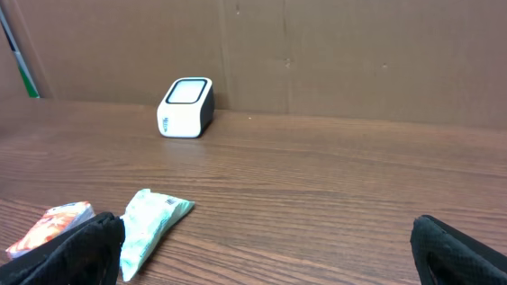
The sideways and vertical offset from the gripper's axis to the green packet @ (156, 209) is 14.0 centimetres to the left and 16.8 centimetres down.
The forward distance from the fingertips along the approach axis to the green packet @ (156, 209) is 19.9 centimetres.
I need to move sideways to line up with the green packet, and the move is 14.0 centimetres to the left.
